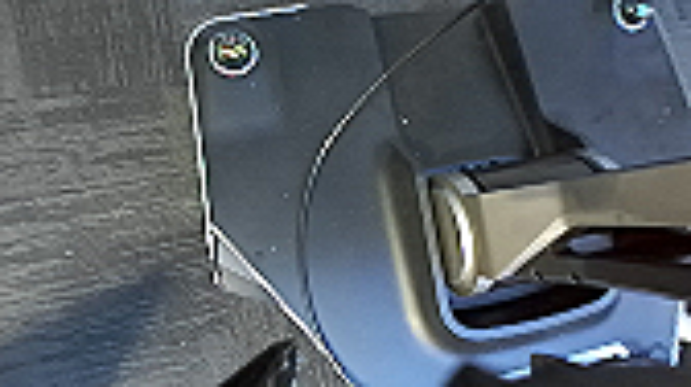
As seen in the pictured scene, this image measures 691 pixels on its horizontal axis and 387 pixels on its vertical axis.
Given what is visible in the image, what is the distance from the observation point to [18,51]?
0.625 m

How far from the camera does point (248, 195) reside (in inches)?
15.74

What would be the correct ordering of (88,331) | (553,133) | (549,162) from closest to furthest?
(549,162), (553,133), (88,331)

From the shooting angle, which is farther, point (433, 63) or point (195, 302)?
point (195, 302)

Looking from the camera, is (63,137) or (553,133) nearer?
(553,133)

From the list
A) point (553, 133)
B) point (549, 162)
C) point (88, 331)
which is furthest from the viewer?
point (88, 331)

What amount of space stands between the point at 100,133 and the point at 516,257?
682mm

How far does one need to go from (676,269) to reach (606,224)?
40mm

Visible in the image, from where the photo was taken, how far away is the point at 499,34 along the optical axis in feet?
1.672

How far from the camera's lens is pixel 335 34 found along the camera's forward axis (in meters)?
0.450

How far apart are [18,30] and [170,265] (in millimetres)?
477

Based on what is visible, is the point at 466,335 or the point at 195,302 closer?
the point at 466,335

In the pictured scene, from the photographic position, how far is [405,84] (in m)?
0.485

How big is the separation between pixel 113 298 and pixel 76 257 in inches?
3.69

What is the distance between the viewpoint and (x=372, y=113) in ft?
1.426

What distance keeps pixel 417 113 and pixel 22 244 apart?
674 millimetres

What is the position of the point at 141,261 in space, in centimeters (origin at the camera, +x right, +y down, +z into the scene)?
(-34.8, 10.1, 64.5)

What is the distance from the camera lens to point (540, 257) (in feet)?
0.895

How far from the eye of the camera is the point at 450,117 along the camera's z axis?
0.479 m

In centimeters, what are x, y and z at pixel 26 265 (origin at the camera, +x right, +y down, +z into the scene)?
(-52.7, 10.4, 61.4)

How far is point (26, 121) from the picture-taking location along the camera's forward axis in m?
0.624

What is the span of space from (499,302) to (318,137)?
0.940 feet

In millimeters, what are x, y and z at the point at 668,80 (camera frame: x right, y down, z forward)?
(454, -171, 507)
